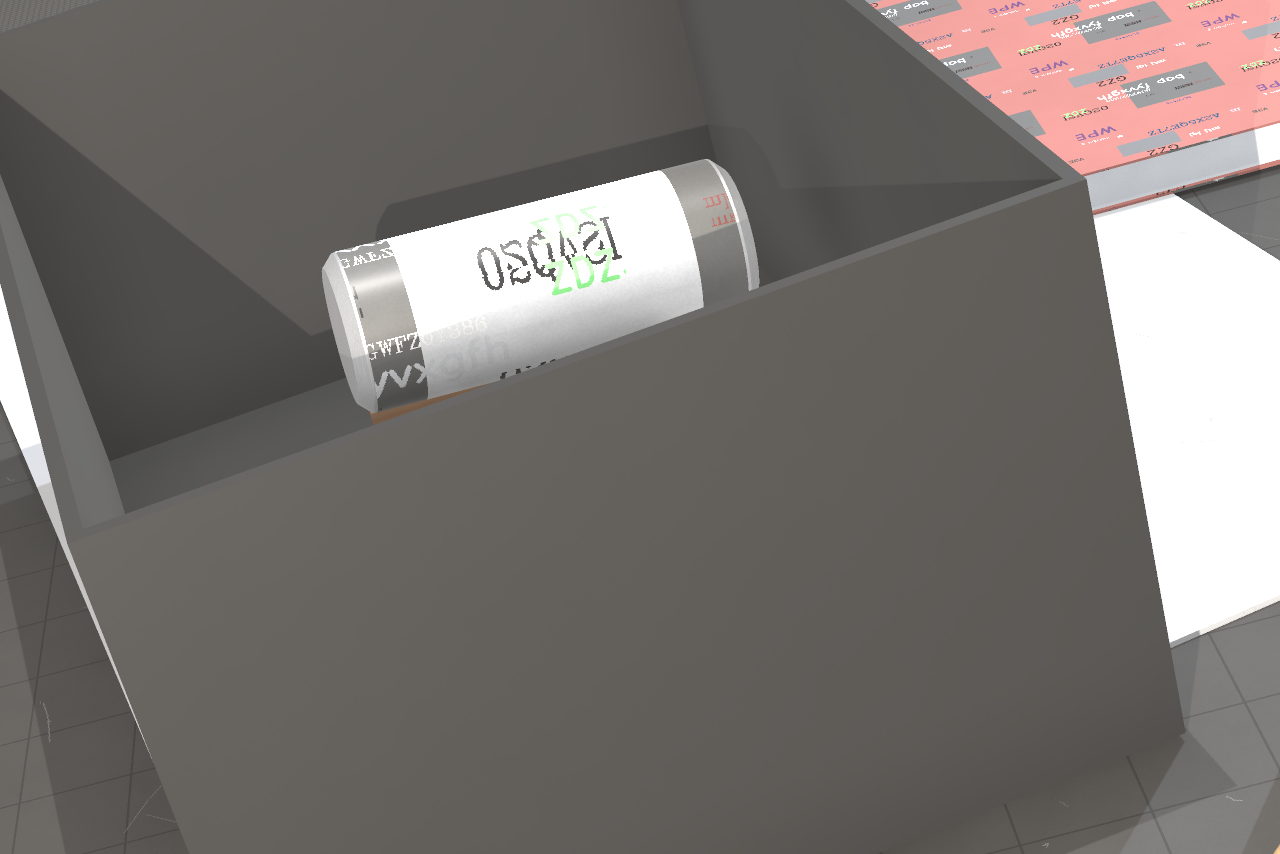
Along the camera's viewing axis, the can at pixel 534,282 is 91.5 cm out.
The estimated distance from the can at pixel 534,282 to the spot at 477,195 is 17.0 cm.
distance from the spot at 624,522 to the spot at 1017,192 is roughly 13.8 cm
The offset in depth of the spot at 748,138 relative to the spot at 624,522 is 32.0 cm.
The estimated depth of the spot at 563,154 from the camera is 108.1 cm.
